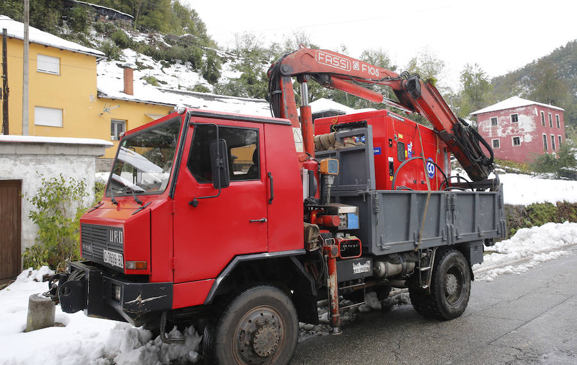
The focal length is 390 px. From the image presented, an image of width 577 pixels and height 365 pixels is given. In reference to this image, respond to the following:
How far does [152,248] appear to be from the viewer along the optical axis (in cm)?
321

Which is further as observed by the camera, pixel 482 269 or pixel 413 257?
pixel 482 269

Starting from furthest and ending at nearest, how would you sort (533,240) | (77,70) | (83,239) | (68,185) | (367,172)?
1. (77,70)
2. (533,240)
3. (68,185)
4. (367,172)
5. (83,239)

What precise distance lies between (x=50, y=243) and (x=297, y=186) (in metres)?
5.58

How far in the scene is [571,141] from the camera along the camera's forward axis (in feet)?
106

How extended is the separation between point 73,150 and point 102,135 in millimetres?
14970

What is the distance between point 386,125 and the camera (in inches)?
229

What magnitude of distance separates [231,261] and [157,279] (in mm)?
698

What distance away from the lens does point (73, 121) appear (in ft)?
67.9

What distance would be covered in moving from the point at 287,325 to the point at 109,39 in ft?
149

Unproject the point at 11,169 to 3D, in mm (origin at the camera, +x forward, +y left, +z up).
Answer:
(7297, 5189, 252)

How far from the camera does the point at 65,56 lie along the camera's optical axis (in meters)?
20.8

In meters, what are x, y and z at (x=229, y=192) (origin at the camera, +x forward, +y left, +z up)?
(3.65, 0.56, -0.10)

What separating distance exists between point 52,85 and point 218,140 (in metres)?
21.1

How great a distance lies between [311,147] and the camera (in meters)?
5.21

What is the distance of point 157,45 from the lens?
1853 inches

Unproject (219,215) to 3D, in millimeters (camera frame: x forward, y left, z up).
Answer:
(3584, 634, -301)

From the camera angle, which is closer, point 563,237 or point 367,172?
point 367,172

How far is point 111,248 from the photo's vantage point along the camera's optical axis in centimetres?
344

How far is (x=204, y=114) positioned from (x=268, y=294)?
1838 millimetres

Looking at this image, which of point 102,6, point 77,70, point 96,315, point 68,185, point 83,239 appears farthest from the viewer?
point 102,6

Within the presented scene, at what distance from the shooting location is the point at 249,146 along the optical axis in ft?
12.9

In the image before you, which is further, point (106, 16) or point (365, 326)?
point (106, 16)
